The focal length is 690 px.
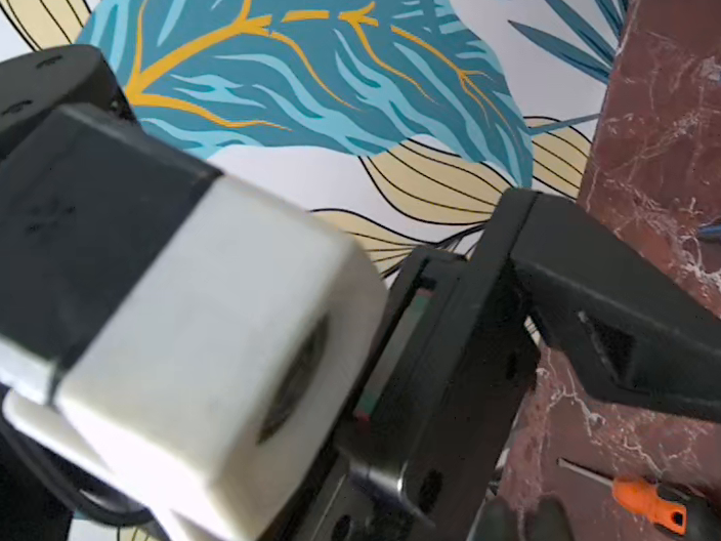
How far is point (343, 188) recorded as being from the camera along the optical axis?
0.652 meters

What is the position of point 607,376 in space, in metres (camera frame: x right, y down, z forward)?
(0.066, 0.026, 0.180)

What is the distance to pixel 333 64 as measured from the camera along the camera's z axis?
0.620m

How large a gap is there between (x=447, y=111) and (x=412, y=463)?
54.5 cm

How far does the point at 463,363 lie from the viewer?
15.2 cm

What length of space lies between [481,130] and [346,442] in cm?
55.2

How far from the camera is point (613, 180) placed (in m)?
0.581

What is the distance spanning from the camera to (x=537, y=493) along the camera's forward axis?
2.059 ft

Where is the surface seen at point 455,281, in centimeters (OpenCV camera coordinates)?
(2.3, 0.2, 16.1)

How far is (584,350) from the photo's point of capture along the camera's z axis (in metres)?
0.177

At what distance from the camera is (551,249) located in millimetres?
157

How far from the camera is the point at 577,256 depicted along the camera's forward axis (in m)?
0.154

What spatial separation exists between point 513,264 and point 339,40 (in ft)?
1.629

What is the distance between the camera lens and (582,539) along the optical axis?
555mm

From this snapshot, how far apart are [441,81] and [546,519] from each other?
0.594 m

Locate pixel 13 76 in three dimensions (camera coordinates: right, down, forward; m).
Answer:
(-0.085, -0.048, 0.194)
